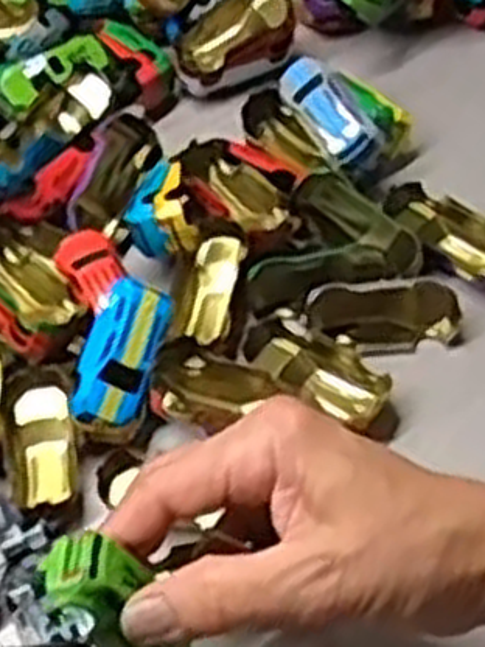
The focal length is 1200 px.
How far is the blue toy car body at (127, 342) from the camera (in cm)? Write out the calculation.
Opposite edges: (135, 278), (88, 423)
Real size ~ 6.3 cm
Apparent size = sqrt((135 - 88)**2 + (423 - 278)**2) = 152 px
Distance from the camera = focal length * real size / apparent size = 1200 * 6.3 / 152 = 49.7 cm
